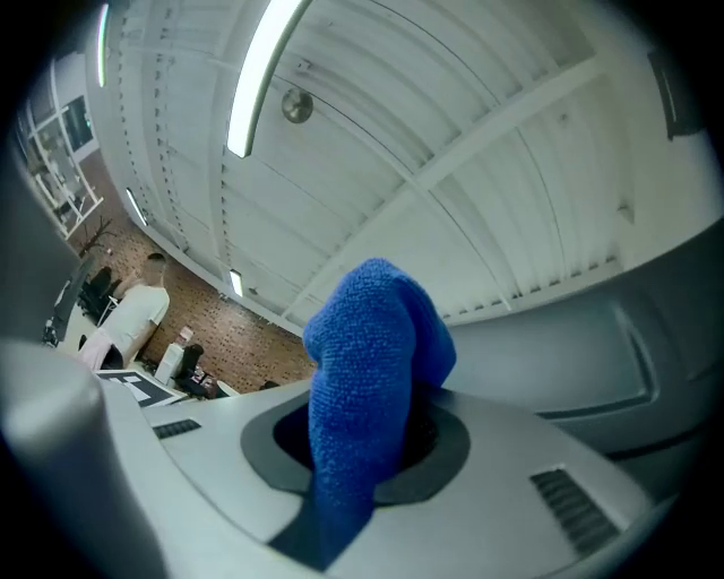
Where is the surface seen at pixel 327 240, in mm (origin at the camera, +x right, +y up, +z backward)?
(-369, 521, -1799)

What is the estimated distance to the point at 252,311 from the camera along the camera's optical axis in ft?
11.895

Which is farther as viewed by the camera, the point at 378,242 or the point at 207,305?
the point at 207,305

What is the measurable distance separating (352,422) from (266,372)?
4.324m

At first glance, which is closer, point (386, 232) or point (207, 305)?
point (386, 232)

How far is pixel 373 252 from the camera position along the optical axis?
175.6 cm

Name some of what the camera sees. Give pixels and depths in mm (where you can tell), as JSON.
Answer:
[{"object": "blue cloth", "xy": [369, 373], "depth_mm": 55}, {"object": "fluorescent tube", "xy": [263, 72]}]

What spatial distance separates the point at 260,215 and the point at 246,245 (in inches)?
35.06

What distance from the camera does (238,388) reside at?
288.6cm

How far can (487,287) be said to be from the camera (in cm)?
162.7

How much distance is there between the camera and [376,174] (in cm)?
110.6

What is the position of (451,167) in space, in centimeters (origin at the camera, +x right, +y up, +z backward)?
(54.2, 72.2, -83.1)

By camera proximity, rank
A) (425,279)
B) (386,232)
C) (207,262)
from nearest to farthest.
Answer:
(386,232) → (425,279) → (207,262)

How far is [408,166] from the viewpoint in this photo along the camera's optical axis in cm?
99.4

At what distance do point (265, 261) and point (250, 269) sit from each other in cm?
63.3

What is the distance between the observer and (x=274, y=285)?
10.176 feet

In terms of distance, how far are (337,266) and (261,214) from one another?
108.8cm

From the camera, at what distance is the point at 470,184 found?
36.89 inches
